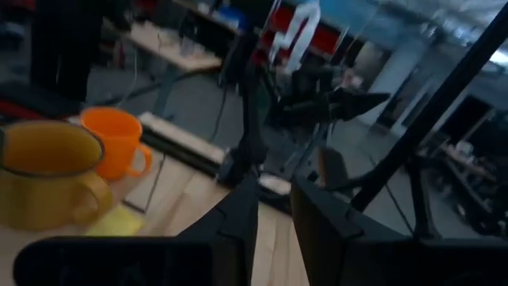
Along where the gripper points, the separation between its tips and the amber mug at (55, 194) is 0.15 m.
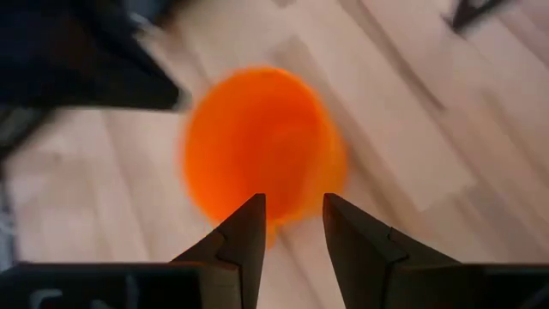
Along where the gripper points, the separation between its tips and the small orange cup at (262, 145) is 0.10 m.
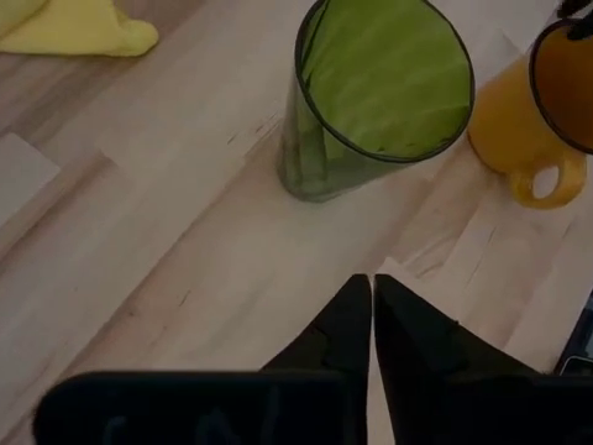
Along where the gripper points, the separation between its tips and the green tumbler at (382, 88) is 0.16 m.
